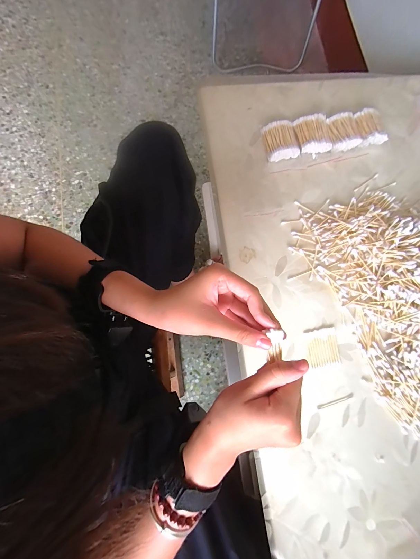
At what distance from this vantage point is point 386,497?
37.8 centimetres

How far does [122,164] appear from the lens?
0.420m

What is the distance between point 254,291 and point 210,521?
13.87 inches

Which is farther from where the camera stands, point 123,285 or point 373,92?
point 373,92

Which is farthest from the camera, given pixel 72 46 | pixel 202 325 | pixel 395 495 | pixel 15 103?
pixel 72 46

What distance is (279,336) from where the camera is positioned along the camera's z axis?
0.678 feet

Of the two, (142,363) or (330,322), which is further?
(142,363)

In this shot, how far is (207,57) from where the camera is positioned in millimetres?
1033

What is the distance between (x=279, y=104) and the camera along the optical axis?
0.509 metres

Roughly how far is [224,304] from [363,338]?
1.069ft

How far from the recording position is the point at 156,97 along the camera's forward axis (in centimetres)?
99.1

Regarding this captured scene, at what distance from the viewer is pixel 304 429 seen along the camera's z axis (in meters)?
0.392

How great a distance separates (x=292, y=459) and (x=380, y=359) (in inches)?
8.94

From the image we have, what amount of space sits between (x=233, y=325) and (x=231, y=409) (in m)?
0.072

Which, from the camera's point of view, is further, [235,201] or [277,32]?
[277,32]

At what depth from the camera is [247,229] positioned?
448 mm

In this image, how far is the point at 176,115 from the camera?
0.968 m

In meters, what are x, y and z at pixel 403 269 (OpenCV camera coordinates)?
(0.339, -0.018, 0.412)

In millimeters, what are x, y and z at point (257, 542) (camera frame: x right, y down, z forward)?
(73, 402, 360)

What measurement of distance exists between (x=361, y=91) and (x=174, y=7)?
3.741ft

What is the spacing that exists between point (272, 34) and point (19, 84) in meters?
1.110

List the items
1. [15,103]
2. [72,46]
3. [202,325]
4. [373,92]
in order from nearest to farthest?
[202,325] < [373,92] < [15,103] < [72,46]

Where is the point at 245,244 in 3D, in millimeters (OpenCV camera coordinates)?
(67, -65, 443)
